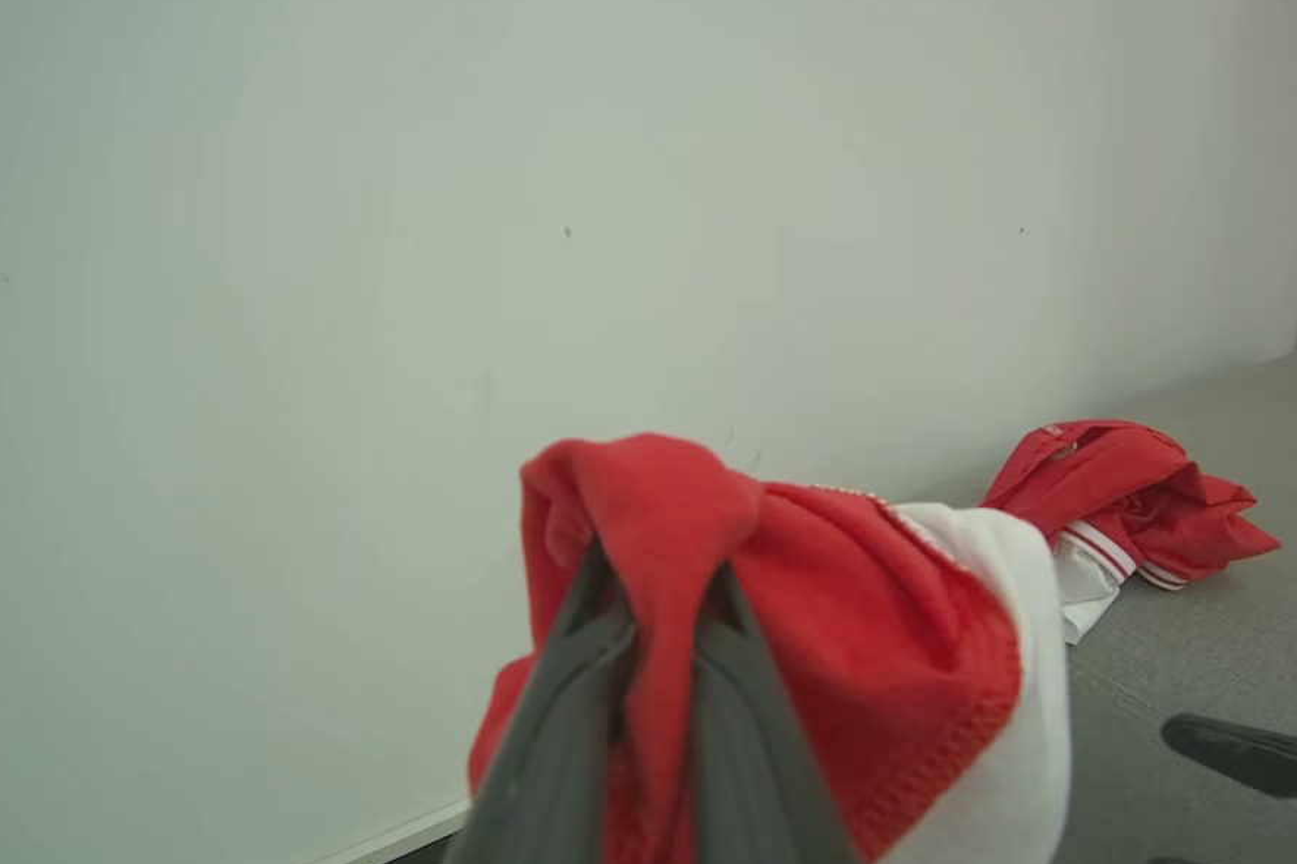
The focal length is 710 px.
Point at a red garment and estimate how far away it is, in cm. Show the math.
Location: (1102, 474)
Edges: (1111, 563), (1172, 440)
Span in pixels = sqrt((1172 - 1111)^2 + (563 - 440)^2) = 137 px
Physical span ≈ 9.2 cm
Depth = focal length * physical span / span in pixels = 710 * 9.2 / 137 = 47.7 cm
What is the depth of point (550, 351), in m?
0.58
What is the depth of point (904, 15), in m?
0.62
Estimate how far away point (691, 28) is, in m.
0.54
